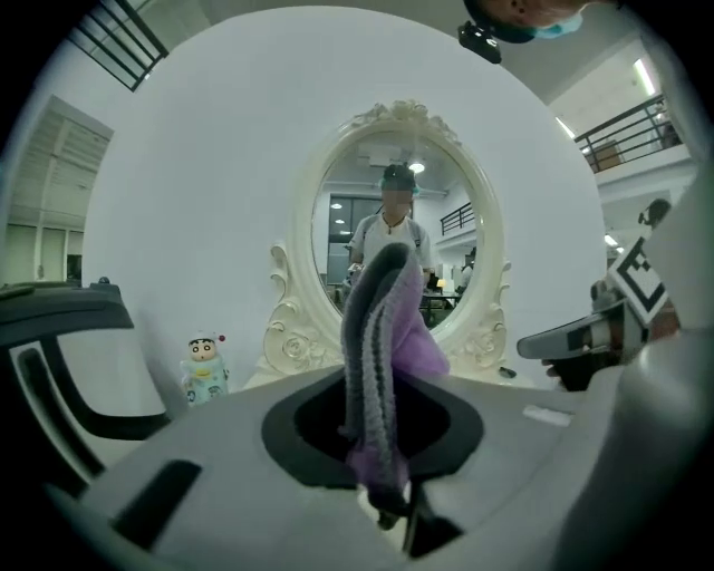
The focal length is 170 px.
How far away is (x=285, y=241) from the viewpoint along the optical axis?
34.2 centimetres

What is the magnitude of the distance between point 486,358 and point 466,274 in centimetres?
25.3

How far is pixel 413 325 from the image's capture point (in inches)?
4.05

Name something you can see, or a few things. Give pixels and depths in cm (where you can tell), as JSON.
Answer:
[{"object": "mirror", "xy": [392, 224]}, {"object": "cloth", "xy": [385, 322], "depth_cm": 7.5}]

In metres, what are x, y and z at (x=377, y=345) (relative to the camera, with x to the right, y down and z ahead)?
(0.007, 0.027, 0.071)

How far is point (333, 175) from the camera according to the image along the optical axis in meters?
0.38

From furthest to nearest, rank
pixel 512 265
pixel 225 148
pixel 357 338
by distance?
1. pixel 512 265
2. pixel 225 148
3. pixel 357 338

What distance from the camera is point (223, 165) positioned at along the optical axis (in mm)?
309

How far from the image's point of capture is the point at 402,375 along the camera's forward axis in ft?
0.28

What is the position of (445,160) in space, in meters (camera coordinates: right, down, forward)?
(0.243, -0.355, 0.390)

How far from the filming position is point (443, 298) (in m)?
0.43

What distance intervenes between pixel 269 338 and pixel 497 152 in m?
0.87

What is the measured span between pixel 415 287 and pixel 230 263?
1.341 ft

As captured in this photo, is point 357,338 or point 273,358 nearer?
point 357,338

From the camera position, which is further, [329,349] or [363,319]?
[329,349]

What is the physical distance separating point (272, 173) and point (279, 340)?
0.39 metres

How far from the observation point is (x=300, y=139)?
32.6cm

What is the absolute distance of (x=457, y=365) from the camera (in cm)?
39.7
